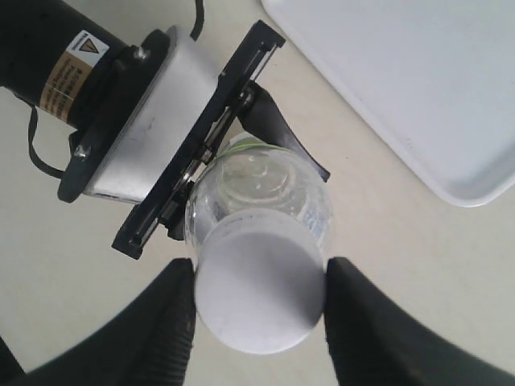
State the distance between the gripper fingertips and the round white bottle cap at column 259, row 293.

0.9cm

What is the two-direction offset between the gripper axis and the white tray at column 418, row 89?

Right 13.5cm, up 2.6cm

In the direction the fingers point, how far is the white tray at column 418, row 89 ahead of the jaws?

23.0cm

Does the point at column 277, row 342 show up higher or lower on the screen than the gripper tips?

Lower

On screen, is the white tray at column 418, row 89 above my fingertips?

Yes

